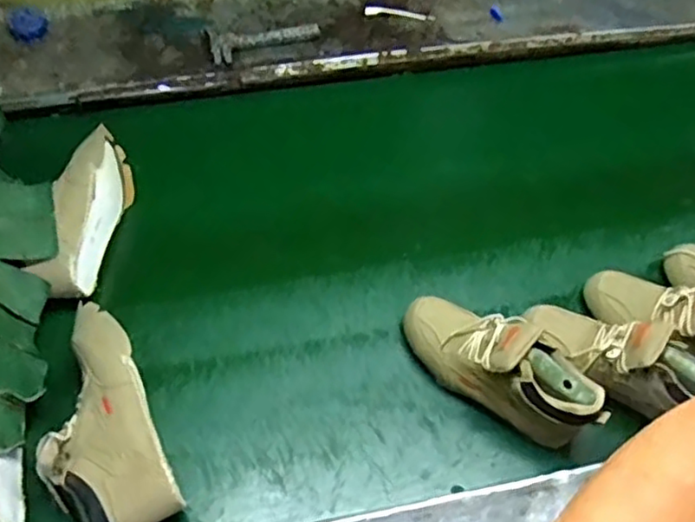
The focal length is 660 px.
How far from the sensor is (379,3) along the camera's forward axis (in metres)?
1.320

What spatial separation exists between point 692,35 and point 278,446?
3.716 feet

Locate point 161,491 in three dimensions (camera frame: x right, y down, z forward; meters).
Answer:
(-0.211, 0.261, 0.754)

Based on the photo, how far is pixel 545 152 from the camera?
3.970 ft

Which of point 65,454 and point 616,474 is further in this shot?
point 65,454

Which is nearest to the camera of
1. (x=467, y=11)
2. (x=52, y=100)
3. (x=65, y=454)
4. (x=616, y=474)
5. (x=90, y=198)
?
(x=616, y=474)

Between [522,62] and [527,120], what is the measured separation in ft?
0.459

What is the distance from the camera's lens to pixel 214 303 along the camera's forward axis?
985 mm

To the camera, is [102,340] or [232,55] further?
[232,55]

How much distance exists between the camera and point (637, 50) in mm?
1341

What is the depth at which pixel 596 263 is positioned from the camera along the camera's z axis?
1.048m

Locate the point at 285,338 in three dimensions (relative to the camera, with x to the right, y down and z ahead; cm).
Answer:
(-8.9, 11.1, 95.4)

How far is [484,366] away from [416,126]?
0.566m

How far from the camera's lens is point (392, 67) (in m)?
1.225

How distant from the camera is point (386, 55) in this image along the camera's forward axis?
1.208m

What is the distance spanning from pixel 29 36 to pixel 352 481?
952 millimetres

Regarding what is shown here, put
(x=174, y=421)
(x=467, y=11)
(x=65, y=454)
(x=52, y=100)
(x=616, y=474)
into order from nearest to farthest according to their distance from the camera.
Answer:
(x=616, y=474), (x=65, y=454), (x=174, y=421), (x=52, y=100), (x=467, y=11)

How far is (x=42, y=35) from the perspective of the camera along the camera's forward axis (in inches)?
46.93

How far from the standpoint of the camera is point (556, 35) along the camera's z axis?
1263mm

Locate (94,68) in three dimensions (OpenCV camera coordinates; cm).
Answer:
(-44.2, -33.6, 115.9)

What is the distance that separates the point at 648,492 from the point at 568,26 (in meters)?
1.166

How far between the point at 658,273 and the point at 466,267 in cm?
29.8

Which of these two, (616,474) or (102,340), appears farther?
(102,340)
